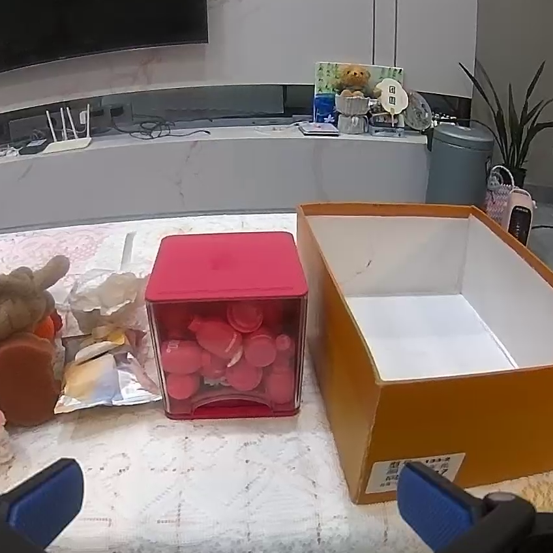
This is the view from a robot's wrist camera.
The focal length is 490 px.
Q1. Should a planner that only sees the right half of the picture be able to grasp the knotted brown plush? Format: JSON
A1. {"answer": "no"}

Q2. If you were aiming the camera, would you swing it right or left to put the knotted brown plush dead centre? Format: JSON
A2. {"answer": "left"}

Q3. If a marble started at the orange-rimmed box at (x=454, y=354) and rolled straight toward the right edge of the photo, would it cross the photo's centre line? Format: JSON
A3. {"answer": "no"}

